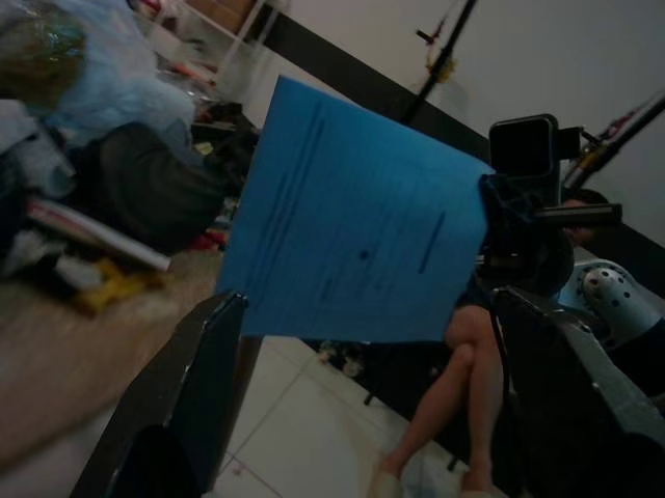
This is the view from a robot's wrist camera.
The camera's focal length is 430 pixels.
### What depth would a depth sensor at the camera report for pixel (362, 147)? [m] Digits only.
0.187

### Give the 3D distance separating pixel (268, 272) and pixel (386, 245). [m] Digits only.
0.059

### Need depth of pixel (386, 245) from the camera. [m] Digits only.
0.207

